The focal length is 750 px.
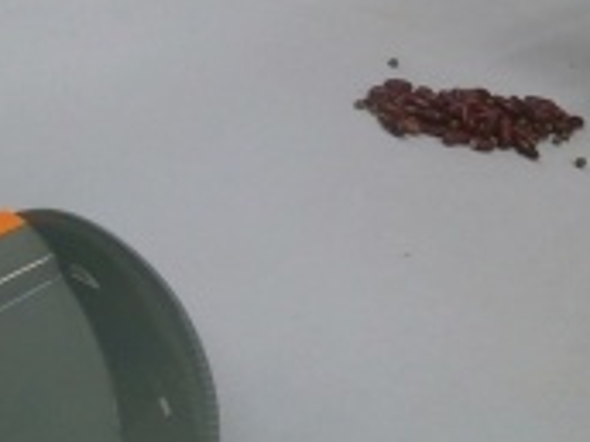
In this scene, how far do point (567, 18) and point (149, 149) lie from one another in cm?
35.7

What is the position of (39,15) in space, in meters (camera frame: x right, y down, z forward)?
(-0.140, -0.113, 0.395)

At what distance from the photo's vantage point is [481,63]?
450mm

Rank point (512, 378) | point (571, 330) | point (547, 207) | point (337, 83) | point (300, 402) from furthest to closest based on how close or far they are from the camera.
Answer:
point (337, 83) > point (547, 207) > point (571, 330) > point (512, 378) > point (300, 402)

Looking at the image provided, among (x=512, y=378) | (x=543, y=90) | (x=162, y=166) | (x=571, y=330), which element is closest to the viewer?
(x=512, y=378)

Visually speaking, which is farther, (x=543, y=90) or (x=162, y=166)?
(x=543, y=90)

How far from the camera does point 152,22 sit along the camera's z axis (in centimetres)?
41.2

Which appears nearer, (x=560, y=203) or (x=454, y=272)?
(x=454, y=272)

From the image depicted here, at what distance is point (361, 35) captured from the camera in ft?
1.47

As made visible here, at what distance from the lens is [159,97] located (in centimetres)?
35.0

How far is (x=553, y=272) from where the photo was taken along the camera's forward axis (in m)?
0.30

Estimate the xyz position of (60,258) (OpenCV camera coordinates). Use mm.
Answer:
(-78, 12, 245)

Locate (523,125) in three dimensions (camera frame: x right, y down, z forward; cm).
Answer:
(11.8, -5.0, 39.2)

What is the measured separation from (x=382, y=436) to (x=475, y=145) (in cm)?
18.4

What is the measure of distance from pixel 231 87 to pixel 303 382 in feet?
0.59

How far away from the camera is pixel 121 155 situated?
310 millimetres

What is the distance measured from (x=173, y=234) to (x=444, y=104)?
0.598ft

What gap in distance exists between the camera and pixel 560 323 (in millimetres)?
282

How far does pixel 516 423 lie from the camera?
242 millimetres

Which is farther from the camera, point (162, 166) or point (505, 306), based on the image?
point (162, 166)

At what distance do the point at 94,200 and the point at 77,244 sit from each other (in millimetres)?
48

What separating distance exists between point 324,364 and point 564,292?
10.9cm

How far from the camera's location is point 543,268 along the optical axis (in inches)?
12.04
